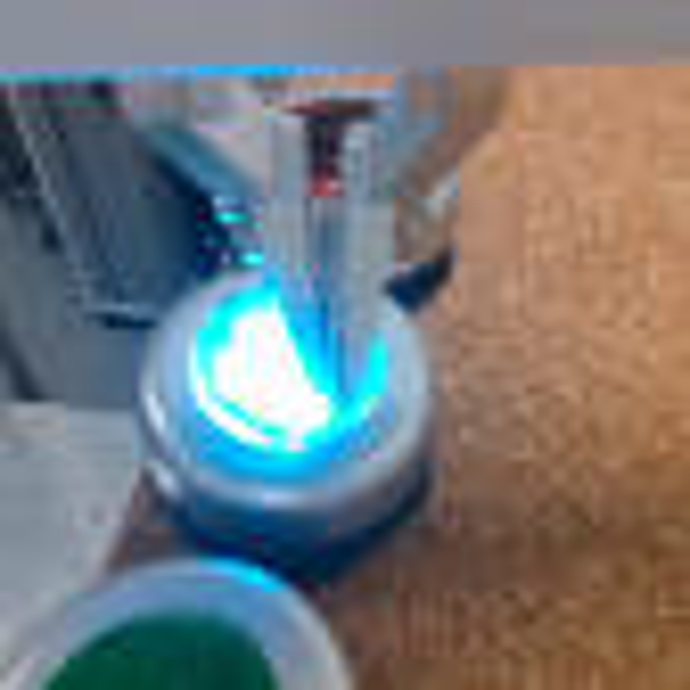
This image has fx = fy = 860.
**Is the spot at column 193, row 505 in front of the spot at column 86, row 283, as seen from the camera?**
yes

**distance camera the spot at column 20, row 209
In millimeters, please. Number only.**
2139

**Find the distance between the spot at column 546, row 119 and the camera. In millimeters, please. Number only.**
308

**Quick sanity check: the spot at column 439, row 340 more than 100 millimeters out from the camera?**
yes

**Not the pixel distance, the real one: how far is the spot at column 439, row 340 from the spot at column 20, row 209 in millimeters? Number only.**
2101

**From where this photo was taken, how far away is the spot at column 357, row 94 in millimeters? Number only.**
248

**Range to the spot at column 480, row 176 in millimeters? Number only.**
289

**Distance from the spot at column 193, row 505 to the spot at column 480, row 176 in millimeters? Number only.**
158

